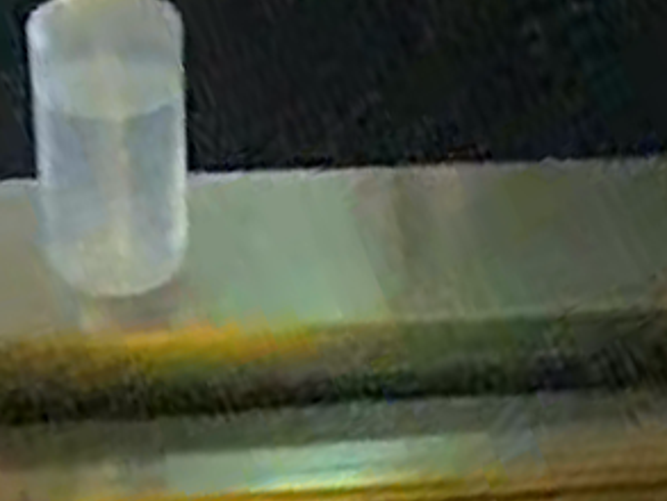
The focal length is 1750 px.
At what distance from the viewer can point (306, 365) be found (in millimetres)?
886

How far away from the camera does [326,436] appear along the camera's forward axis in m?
0.901

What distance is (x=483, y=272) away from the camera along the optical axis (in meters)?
1.114

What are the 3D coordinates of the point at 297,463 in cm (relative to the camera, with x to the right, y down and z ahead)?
(-1.9, 11.0, 89.9)

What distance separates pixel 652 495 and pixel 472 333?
12.6cm

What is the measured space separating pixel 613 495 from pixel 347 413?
0.144 metres

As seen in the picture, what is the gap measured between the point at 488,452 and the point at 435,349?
5.9cm

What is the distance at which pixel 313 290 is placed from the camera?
1084mm

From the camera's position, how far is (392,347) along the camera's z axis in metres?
0.886

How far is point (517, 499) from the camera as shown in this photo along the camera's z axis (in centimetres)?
88.8

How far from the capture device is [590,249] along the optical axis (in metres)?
1.141

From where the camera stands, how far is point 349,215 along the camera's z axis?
1027 millimetres

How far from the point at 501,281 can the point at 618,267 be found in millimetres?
96

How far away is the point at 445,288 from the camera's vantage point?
111.8 centimetres

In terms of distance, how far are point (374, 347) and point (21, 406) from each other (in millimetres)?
176

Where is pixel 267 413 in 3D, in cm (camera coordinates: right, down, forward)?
(-3.4, 8.3, 89.3)

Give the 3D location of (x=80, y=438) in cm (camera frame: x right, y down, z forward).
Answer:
(-12.3, 9.2, 85.6)
